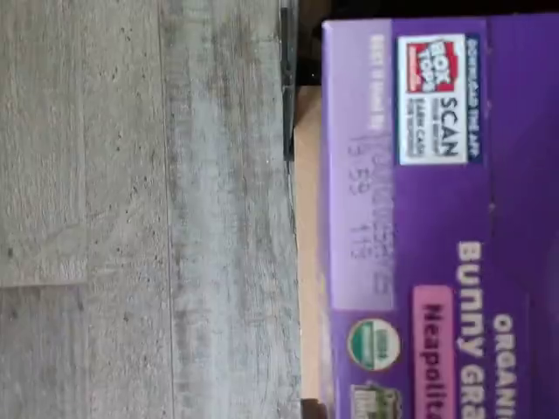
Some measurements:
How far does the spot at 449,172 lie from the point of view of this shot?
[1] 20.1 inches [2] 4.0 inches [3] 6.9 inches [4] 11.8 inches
2
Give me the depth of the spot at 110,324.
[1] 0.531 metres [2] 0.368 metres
2
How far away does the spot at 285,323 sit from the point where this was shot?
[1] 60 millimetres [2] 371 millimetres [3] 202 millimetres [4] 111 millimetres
2
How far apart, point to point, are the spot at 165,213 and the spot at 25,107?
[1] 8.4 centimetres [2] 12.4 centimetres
2
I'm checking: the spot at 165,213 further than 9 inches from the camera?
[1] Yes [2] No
1
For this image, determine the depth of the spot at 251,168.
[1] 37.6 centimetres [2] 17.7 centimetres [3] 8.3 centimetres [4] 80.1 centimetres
1
